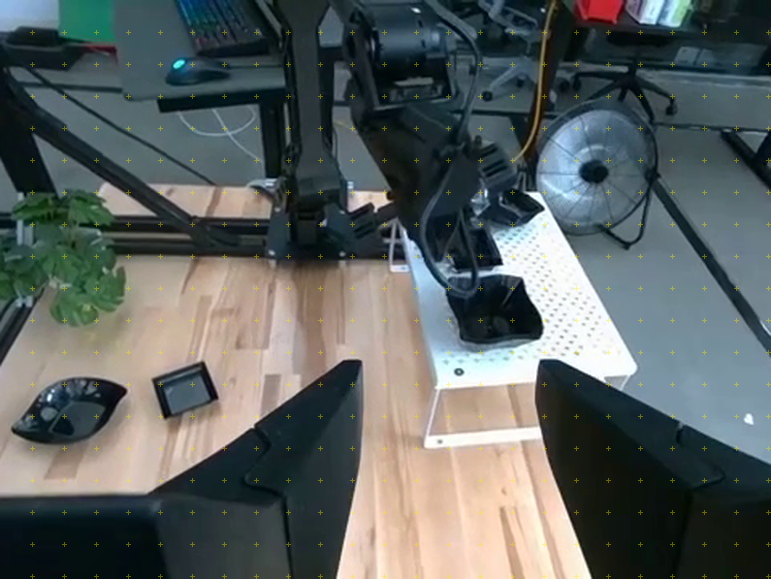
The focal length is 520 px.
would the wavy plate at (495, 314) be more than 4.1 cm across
yes
